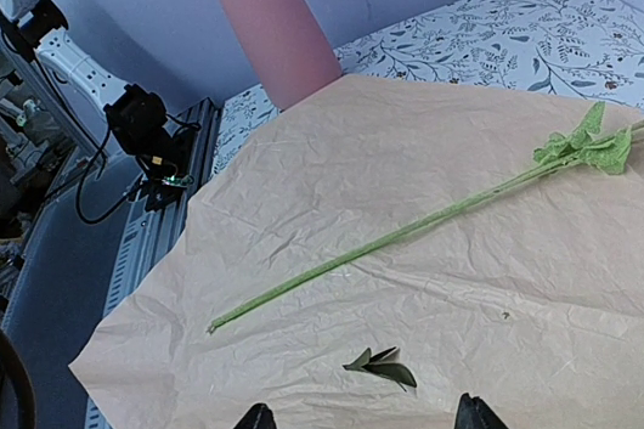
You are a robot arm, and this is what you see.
[request] if the green leaf at (x=609, y=159) stays where it is, does the gripper have to go left to line up with it?
[reply] No
[request] Horizontal position check: is the paper at (x=571, y=303) right or left of the stem at (x=458, y=208) in the image?
[reply] right
[request] In the image, should the stem at (x=458, y=208) move up or down to reach the paper at (x=571, y=303)?
[reply] down
[request] In the image, to move the paper at (x=571, y=303) to the green leaf at (x=609, y=159), is the direction down or up?
[reply] up
